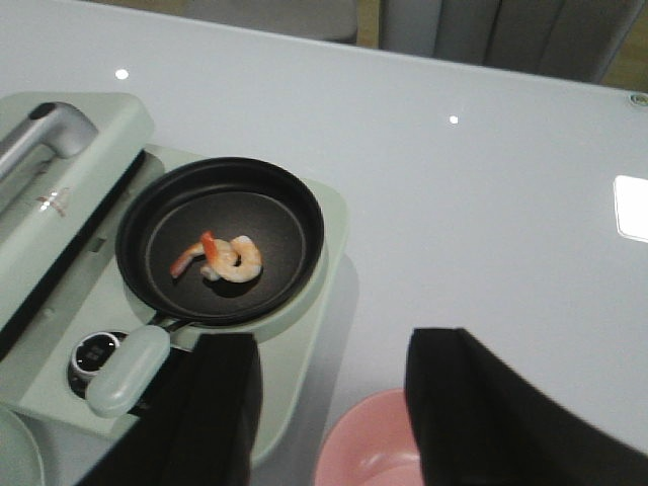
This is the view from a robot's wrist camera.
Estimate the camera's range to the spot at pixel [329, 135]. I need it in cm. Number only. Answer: 59.5
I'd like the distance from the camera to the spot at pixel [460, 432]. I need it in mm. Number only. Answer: 81
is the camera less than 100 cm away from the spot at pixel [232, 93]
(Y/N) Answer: Y
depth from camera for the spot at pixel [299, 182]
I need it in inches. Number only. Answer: 17.1
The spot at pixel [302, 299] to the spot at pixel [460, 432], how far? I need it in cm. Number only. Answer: 30.8
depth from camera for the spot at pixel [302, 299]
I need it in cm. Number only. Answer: 38.5
